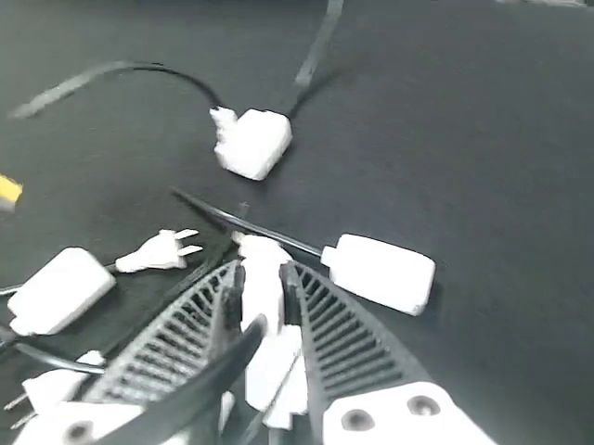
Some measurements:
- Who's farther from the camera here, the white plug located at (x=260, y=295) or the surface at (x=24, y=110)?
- the surface at (x=24, y=110)
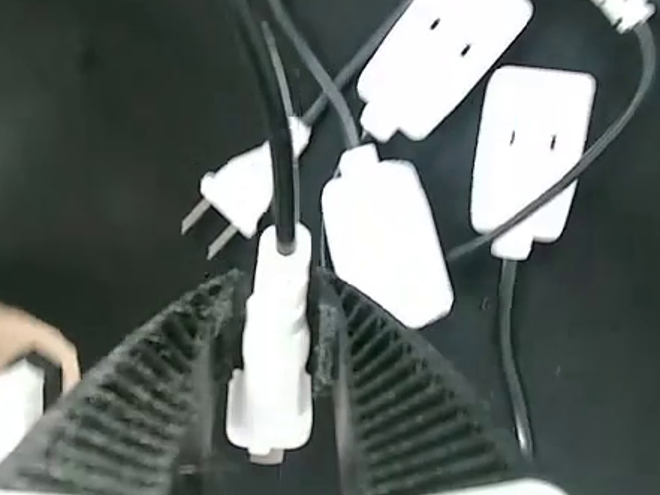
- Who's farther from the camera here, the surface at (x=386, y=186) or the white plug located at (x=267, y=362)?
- the surface at (x=386, y=186)
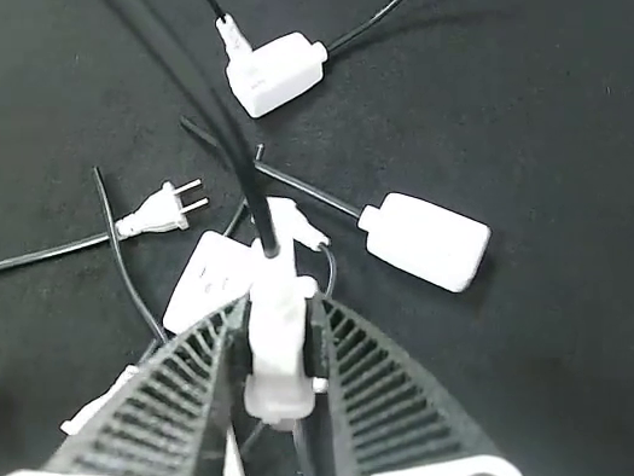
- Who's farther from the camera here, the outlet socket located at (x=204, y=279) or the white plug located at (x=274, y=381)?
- the outlet socket
